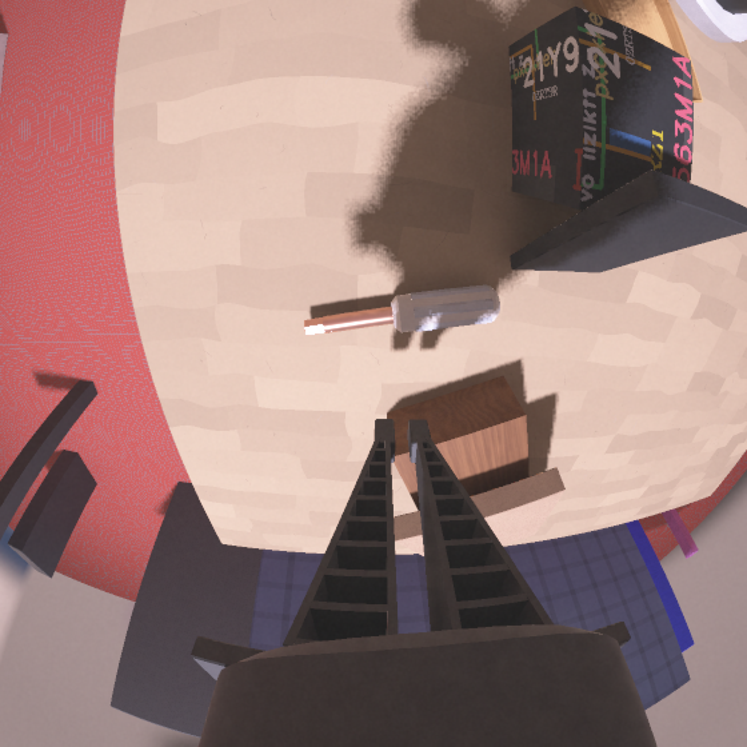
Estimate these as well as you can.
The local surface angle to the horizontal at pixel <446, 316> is 7°.
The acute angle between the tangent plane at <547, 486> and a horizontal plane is 73°.
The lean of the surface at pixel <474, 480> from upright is 90°.
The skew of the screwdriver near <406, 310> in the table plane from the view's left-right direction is 8°.
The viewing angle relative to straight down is 34°.
